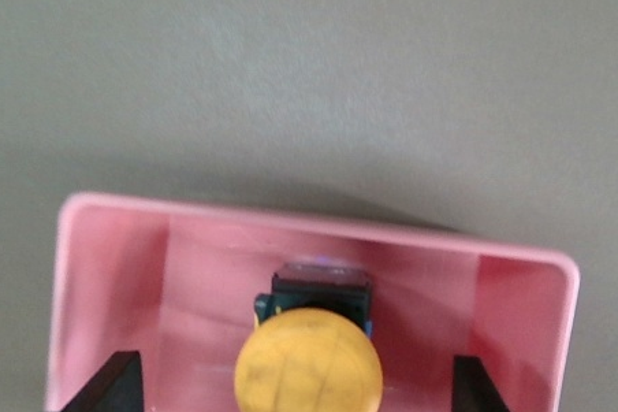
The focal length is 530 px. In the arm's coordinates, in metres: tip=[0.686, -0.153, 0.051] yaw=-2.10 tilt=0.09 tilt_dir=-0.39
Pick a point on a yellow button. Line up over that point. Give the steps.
Yellow button: at (306, 379)
Spot straight below the gripper: (302, 368)
Error right in the image ~ 0.003 m
Error up in the image ~ 0.009 m, ignoring height (the point only appears below the landing spot because of the viewpoint)
Image right, in the arm's axes = (cos(yaw), sin(yaw)) = (cos(-2.10), sin(-2.10)) = (-0.505, -0.863)
Image up, in the arm's axes = (-sin(yaw), cos(yaw)) = (0.863, -0.505)
Move = error right * image right + error up * image up = 0.003 * (-0.505, -0.863) + 0.009 * (0.863, -0.505) = (0.006, -0.007) m
Goal = tip + move = (0.686, -0.153) + (0.006, -0.007) = (0.692, -0.160) m
Distance to move = sqrt(0.006**2 + (-0.007)**2) = 0.009 m
Lined up to begin with (within 0.02 m)? 0.009 < 0.02, so yes
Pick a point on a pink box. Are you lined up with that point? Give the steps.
Pink box: at (101, 256)
Spot straight below the gripper: (302, 368)
Error right in the image ~ -0.062 m
Error up in the image ~ 0.036 m
Image right, in the arm's axes = (cos(yaw), sin(yaw)) = (cos(-2.10), sin(-2.10)) = (-0.505, -0.863)
Image up, in the arm's axes = (-sin(yaw), cos(yaw)) = (0.863, -0.505)
Move = error right * image right + error up * image up = -0.062 * (-0.505, -0.863) + 0.036 * (0.863, -0.505) = (0.062, 0.035) m
Goal = tip + move = (0.686, -0.153) + (0.062, 0.035) = (0.748, -0.118) m
Distance to move = sqrt(0.062**2 + 0.035**2) = 0.071 m
Lined up (within 0.02 m)? 0.071 >= 0.02, so no
